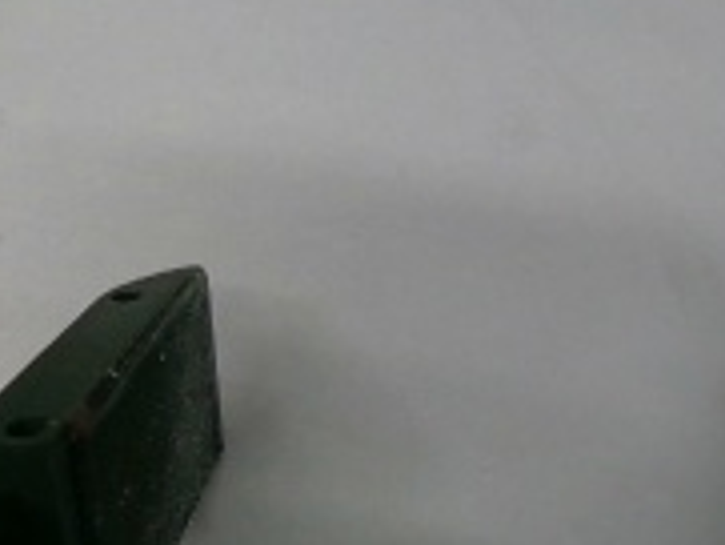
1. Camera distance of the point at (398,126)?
It's roughly 12.7 centimetres from the lens.
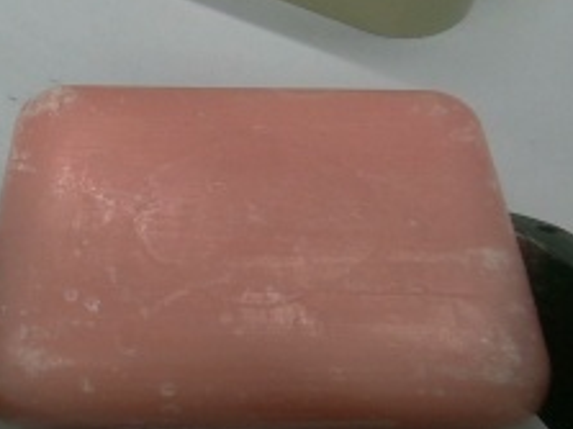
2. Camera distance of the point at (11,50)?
It's roughly 12.3 centimetres from the lens.
